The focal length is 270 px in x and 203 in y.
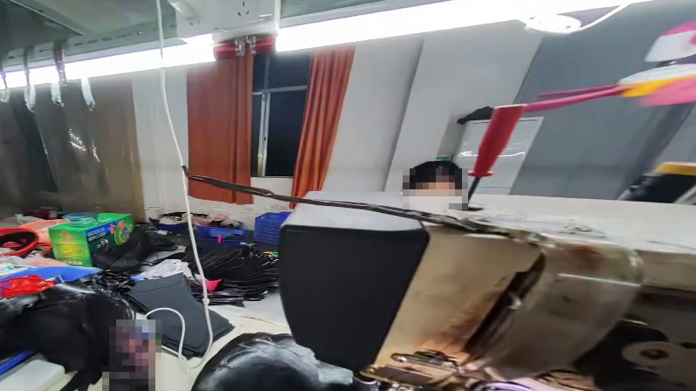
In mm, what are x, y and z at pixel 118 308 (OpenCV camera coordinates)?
(-438, 299, 395)

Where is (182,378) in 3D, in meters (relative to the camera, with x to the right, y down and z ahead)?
(-0.259, 0.420, 0.348)

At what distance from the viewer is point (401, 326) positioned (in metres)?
0.178

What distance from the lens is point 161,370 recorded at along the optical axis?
13.84 inches

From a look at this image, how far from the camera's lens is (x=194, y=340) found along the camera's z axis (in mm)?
442

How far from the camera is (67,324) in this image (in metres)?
0.303

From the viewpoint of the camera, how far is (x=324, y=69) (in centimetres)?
312.7

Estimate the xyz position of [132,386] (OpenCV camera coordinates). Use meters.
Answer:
(-0.323, 0.412, 0.293)

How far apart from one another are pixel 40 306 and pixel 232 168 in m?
3.153

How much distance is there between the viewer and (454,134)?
3566mm

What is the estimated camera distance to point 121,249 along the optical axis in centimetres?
94.5

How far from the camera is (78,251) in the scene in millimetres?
792

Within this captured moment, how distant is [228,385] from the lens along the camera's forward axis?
1.065ft
